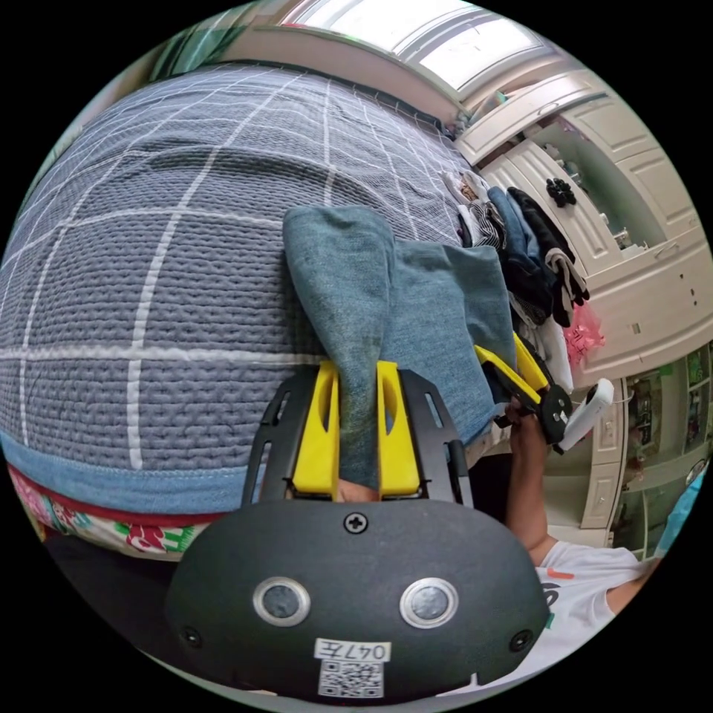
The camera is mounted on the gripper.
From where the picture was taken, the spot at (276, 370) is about 0.16 m away.
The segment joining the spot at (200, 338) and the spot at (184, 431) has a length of 0.07 m.
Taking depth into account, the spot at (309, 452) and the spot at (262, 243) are 0.20 m apart.
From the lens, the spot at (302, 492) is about 0.06 m away.
